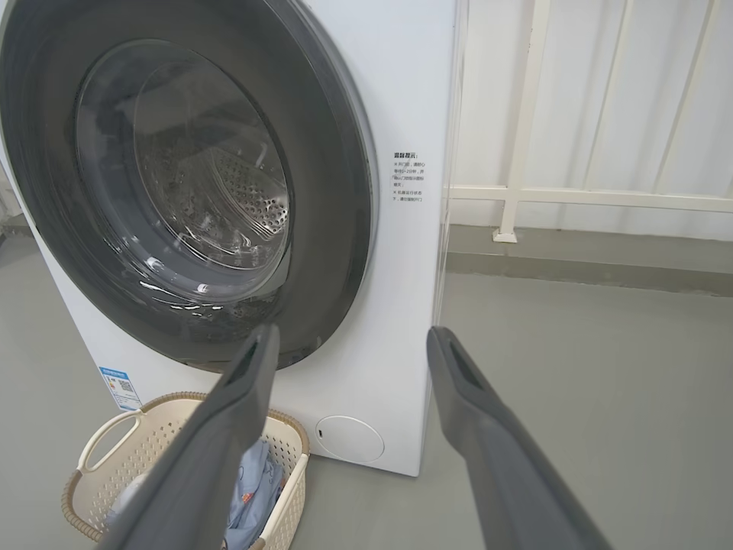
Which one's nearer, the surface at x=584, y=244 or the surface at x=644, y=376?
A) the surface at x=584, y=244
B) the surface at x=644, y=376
B) the surface at x=644, y=376

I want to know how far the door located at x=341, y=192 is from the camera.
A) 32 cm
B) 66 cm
A) 32 cm

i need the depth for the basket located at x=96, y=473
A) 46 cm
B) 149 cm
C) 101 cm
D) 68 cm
A) 46 cm

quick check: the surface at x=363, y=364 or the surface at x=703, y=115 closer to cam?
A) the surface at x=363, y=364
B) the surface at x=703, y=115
A) the surface at x=363, y=364

